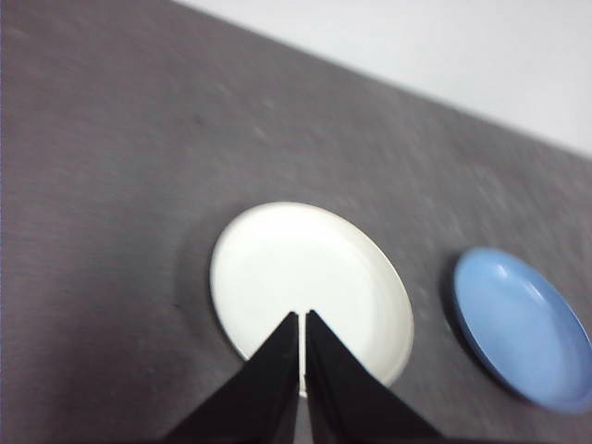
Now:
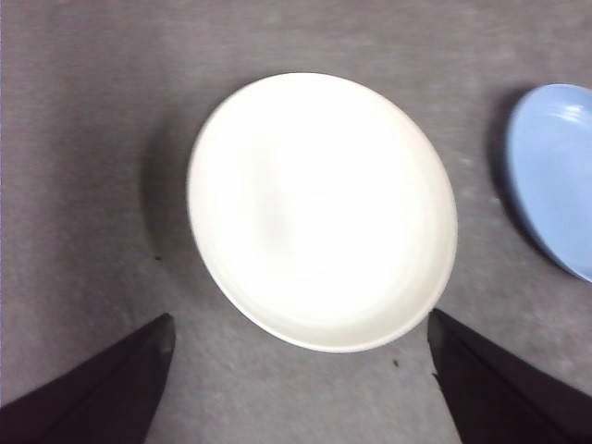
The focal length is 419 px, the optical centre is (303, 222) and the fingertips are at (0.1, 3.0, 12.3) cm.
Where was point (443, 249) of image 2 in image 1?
[402, 331]
